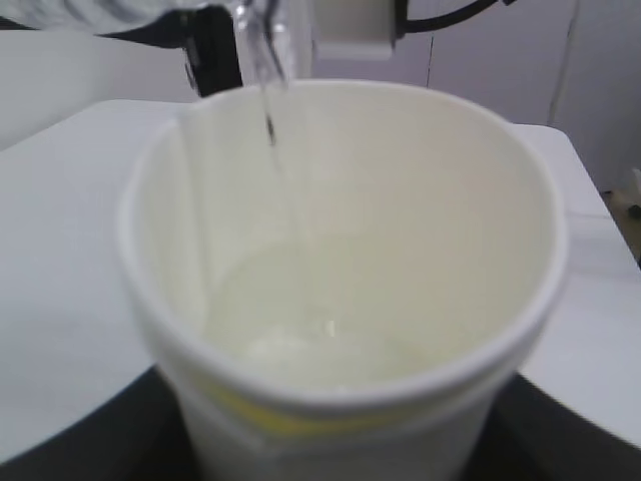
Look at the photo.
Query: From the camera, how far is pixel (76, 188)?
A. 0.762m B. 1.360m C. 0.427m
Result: C
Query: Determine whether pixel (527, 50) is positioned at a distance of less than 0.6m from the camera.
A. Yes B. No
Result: B
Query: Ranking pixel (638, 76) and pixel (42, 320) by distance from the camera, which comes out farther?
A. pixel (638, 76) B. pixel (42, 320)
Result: A
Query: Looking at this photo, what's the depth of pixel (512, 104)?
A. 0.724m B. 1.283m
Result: B
